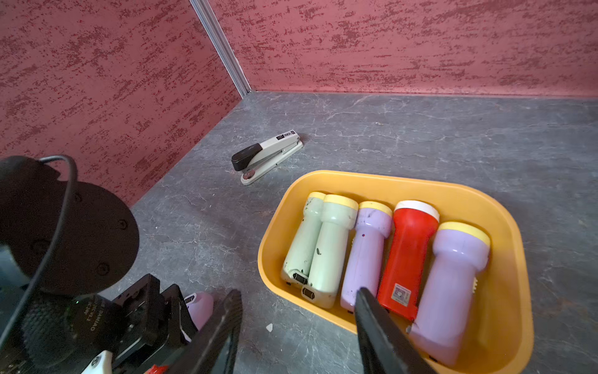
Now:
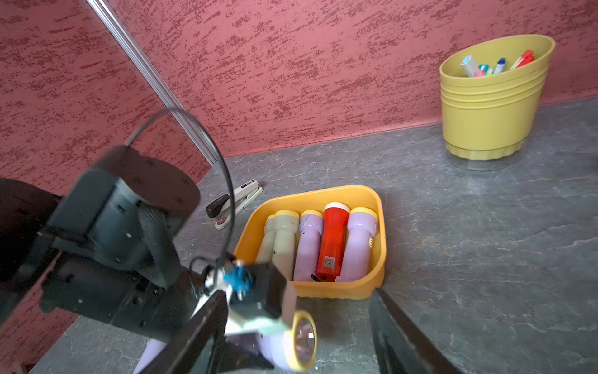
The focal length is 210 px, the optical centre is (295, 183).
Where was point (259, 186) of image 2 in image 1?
[298, 140]
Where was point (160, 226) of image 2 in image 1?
moved
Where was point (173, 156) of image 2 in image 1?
[198, 78]
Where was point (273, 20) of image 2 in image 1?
out of view
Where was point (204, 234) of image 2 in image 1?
[227, 185]
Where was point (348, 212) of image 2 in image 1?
[439, 223]
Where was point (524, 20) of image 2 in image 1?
out of view
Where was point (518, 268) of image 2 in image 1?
out of view
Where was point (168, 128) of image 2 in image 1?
[194, 41]
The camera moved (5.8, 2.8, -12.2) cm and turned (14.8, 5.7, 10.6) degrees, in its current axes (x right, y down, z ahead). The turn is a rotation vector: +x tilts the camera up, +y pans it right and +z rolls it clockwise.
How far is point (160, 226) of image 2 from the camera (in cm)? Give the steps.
In image 1: it moved, so can't triangulate
Depth by eye ≈ 14.9 cm
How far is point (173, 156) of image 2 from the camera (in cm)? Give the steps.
In image 1: (198, 78)
Lens distortion: small, but non-square pixels can throw off triangulation
Depth by eye ≈ 80.9 cm
